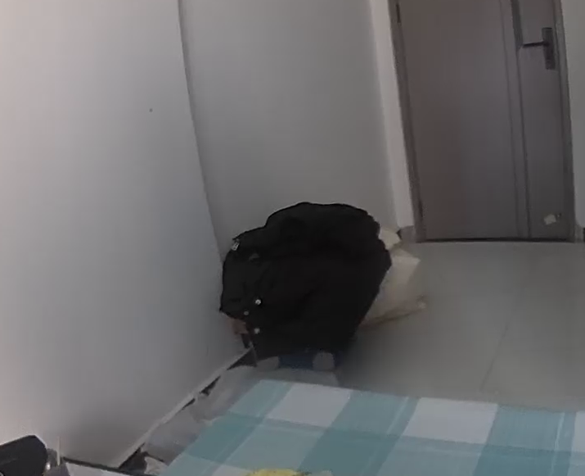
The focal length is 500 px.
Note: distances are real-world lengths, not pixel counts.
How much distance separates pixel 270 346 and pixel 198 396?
252 millimetres

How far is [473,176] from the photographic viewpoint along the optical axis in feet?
8.157

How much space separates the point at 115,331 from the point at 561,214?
2.102m

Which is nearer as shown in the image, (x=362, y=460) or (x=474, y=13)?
(x=362, y=460)

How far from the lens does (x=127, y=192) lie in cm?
123.6

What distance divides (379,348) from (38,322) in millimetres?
1020

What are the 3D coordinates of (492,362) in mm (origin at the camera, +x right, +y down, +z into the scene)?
(553, 339, 1286)

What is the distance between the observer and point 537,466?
313 millimetres

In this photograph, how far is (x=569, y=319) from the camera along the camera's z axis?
1.439m

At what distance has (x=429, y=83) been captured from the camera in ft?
8.151

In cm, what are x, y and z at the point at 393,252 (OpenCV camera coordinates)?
(34.6, 5.0, 171.0)

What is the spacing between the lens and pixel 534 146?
227.0cm

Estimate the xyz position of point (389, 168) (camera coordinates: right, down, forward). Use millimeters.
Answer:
(496, -374, 2641)

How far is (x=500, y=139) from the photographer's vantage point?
2.360m

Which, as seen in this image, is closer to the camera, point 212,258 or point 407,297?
point 212,258

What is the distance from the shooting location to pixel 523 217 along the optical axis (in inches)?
94.00

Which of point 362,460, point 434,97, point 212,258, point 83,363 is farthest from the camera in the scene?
point 434,97

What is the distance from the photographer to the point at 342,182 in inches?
87.47

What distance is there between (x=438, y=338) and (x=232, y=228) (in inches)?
29.08

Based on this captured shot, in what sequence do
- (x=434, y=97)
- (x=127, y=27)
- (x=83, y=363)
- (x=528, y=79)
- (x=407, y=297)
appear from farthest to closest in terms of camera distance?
1. (x=434, y=97)
2. (x=528, y=79)
3. (x=407, y=297)
4. (x=127, y=27)
5. (x=83, y=363)

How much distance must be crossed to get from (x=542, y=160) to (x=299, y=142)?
122.4cm

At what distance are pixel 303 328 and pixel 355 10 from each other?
174.0 centimetres
